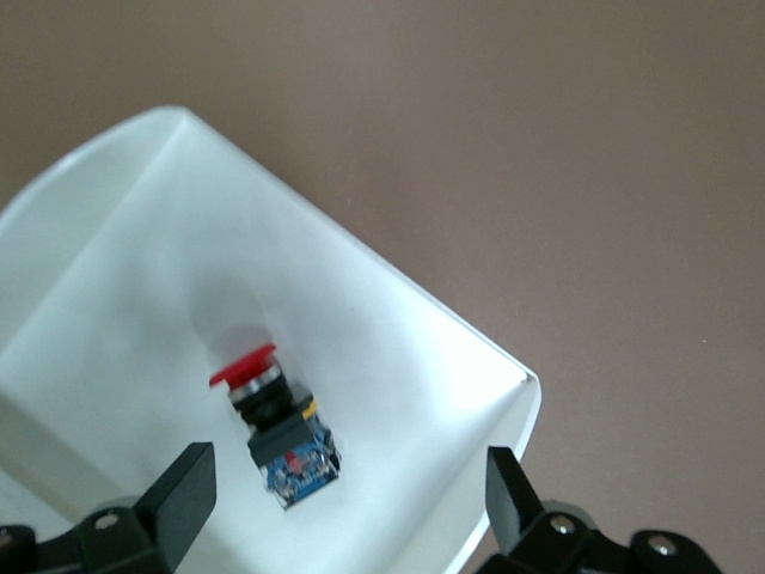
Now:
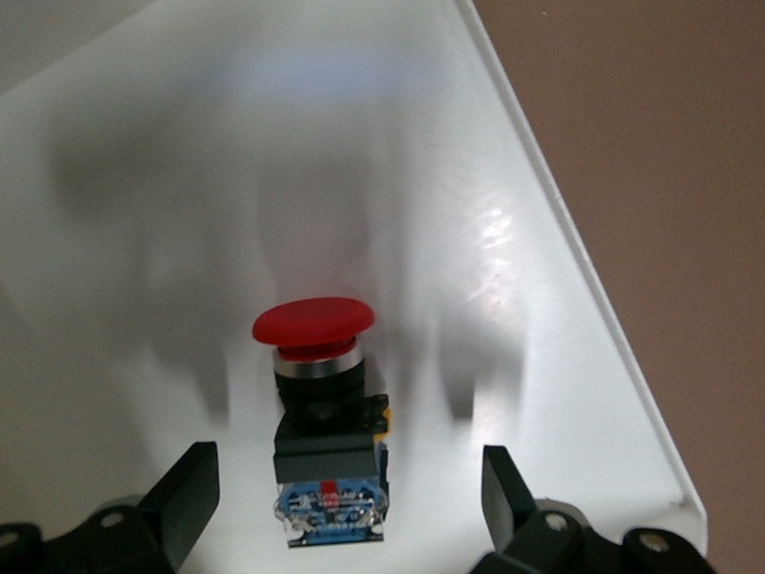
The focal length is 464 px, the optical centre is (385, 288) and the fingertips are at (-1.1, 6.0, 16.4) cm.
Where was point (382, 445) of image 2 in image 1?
[314, 416]
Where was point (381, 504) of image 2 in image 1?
[327, 453]
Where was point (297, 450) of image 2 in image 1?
[261, 443]
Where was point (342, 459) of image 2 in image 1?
[289, 436]
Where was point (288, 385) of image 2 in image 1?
[242, 406]
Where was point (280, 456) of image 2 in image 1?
[254, 451]
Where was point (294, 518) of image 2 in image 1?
[279, 488]
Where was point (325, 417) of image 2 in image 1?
[269, 414]
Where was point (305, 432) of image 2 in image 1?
[262, 429]
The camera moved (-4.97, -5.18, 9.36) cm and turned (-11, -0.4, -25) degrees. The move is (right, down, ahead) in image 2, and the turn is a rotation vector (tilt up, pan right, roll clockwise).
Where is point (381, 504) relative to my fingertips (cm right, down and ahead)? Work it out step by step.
In image 1: (327, 453)
Lens distortion: small
Without the rotation = (327, 453) rotated by (11, 0.4, 25) degrees = (290, 324)
Parallax in y = 324 - 504 = -180 px
Pixels from centre = 324 - 288 = 36 px
Depth = (focal length * move down - pixels from centre * move ahead) / parallax = (464 * (-5.18) - 36 * 9.36) / (-180) = (-2403.52 - 336.96) / (-180) = -2740.48 / (-180) = 15.2 cm
Right of the camera = (x - centre x) * depth / focal length = (381 - 385) * 15.2 / 464 = -0.1 cm
Down from the camera = (y - centre y) * depth / focal length = (504 - 288) * 15.2 / 464 = 7.1 cm
From the fingertips = (right, down, depth) - fingertips = (-0.1, 7.1, 15.2) - (-1.1, 6.0, 16.4) = (1.0, 1.1, -1.2) cm
Would closing now pinch that exact spot? yes
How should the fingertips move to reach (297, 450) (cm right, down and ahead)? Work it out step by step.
In image 1: (261, 443)
Lens distortion: small
Without the rotation = (261, 443) rotated by (11, 0.4, 25) degrees = (235, 288)
Parallax in y = 288 - 450 = -162 px
Pixels from centre = 288 - 288 = 0 px
Depth = (focal length * move down - pixels from centre * move ahead) / parallax = (464 * (-5.18) - 0 * 9.36) / (-162) = (-2403.52 - 0) / (-162) = -2403.52 / (-162) = 14.8 cm
Right of the camera = (x - centre x) * depth / focal length = (297 - 385) * 14.8 / 464 = -2.8 cm
Down from the camera = (y - centre y) * depth / focal length = (450 - 288) * 14.8 / 464 = 5.2 cm
From the fingertips = (right, down, depth) - fingertips = (-2.8, 5.2, 14.8) - (-1.1, 6.0, 16.4) = (-1.7, -0.8, -1.6) cm
Would closing now pinch that exact spot? yes
